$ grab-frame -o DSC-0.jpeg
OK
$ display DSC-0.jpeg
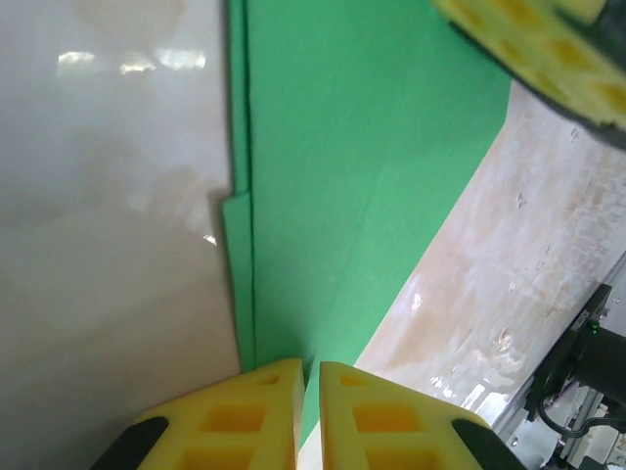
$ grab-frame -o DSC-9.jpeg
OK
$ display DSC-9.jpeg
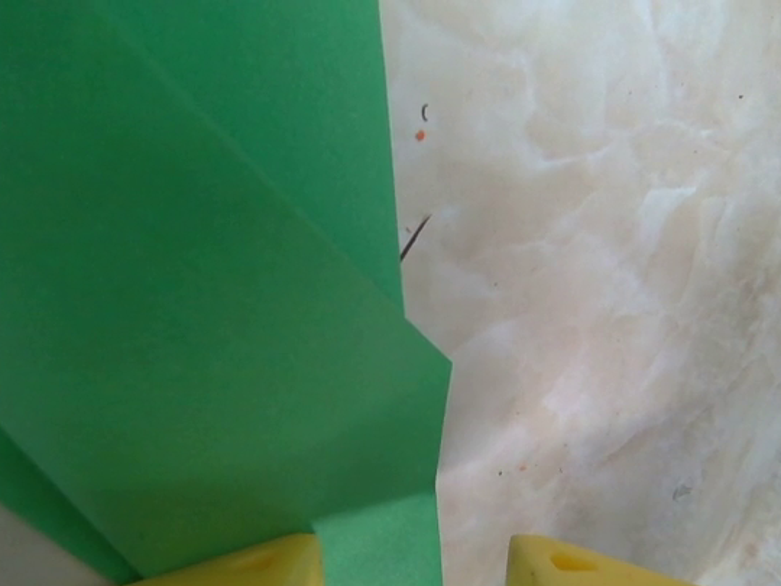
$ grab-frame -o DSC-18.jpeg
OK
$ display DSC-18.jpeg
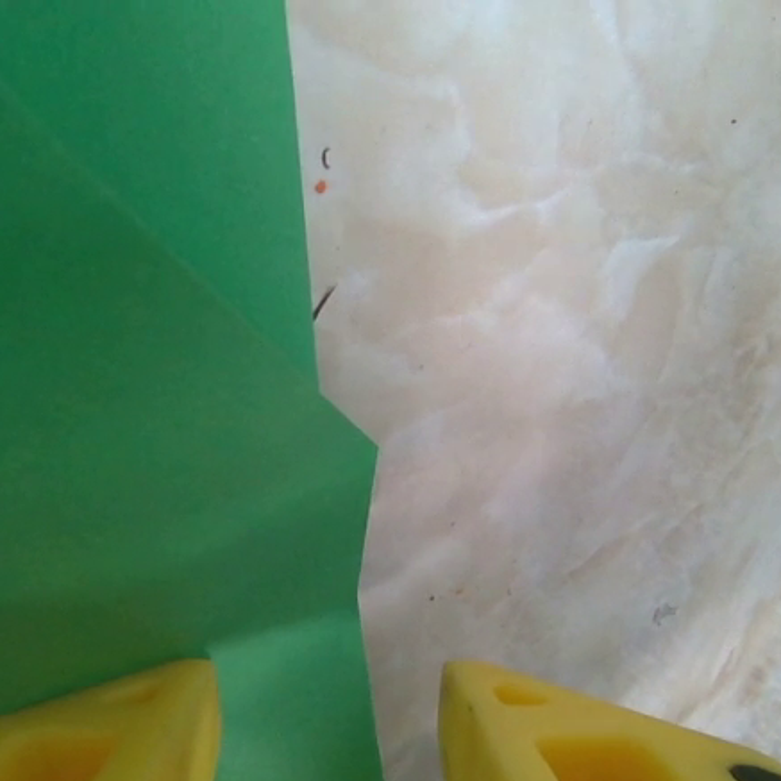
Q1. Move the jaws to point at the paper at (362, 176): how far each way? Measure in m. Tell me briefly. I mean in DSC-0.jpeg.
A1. Correction is 0.011 m right and 0.047 m up.

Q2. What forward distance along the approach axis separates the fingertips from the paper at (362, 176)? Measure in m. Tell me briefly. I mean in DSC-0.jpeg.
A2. Roughly 0.013 m.

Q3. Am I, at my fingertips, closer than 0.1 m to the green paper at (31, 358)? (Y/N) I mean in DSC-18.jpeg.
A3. Y

